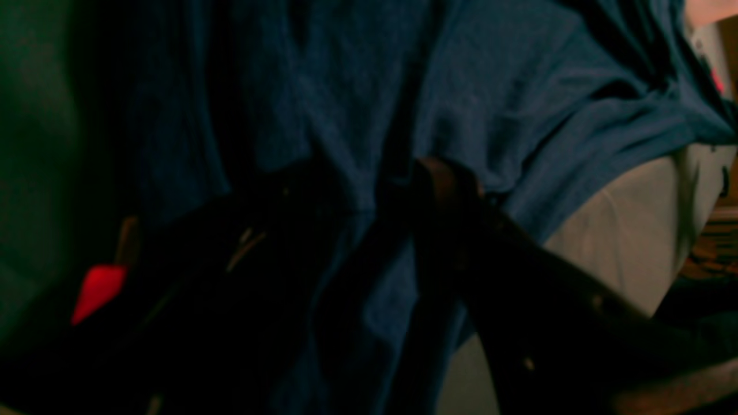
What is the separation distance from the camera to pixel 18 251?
7.6 centimetres

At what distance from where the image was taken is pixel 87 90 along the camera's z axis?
0.281 feet

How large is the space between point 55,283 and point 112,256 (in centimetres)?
1.3

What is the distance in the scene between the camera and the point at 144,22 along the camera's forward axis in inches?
3.42

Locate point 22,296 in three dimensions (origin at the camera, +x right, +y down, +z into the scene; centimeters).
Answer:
(-8.8, 2.1, 7.7)

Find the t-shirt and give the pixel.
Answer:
(519,87)

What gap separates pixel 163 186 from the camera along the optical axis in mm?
88

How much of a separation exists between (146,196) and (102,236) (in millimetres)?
17

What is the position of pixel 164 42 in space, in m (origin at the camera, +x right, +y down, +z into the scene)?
(-0.059, -0.047, 0.087)

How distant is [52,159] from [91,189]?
0.011 m

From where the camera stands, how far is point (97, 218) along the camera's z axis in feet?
0.283

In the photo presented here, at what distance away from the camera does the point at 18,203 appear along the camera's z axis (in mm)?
76

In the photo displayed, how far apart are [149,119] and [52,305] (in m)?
0.055

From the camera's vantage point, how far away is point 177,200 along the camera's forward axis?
0.089 metres

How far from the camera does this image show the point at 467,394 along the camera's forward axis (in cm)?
16.0
